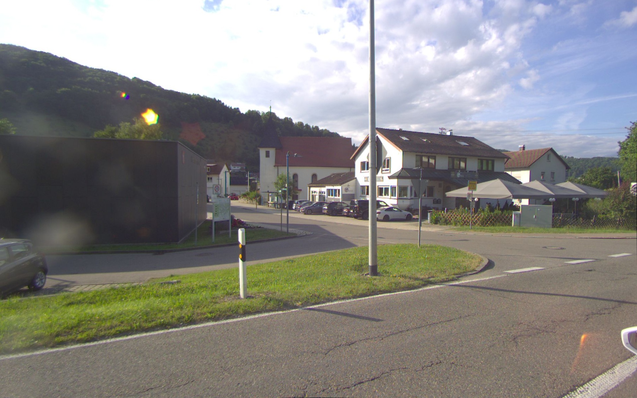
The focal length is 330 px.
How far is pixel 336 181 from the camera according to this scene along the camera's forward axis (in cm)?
4417

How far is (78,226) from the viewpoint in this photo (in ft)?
58.6

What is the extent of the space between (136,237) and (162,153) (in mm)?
4820

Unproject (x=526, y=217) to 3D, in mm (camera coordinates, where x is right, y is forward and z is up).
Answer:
(14467, 22964, -1090)

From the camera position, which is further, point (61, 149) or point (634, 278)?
point (61, 149)

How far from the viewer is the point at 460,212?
2630 centimetres

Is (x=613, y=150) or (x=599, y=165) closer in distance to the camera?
(x=599, y=165)

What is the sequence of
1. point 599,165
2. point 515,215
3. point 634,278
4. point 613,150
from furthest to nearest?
point 613,150
point 599,165
point 515,215
point 634,278

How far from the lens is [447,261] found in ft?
27.5

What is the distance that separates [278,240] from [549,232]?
1557 cm

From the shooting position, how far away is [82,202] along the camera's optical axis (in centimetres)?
1785

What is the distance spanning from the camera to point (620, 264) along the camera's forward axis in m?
8.61

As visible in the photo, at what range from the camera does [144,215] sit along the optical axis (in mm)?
18582

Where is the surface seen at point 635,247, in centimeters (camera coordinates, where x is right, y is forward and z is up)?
(1199, 1245, -169)

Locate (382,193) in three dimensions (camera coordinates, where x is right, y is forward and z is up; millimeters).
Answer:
(7317, 38687, 928)

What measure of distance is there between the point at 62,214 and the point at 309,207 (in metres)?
26.6

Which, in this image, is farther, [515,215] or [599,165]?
[599,165]

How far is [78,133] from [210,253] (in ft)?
34.5

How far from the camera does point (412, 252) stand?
1082cm

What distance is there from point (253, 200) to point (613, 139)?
213ft

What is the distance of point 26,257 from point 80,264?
12.3 feet

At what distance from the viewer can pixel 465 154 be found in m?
39.0

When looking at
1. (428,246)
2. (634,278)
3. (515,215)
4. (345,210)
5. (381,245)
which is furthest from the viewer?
(345,210)
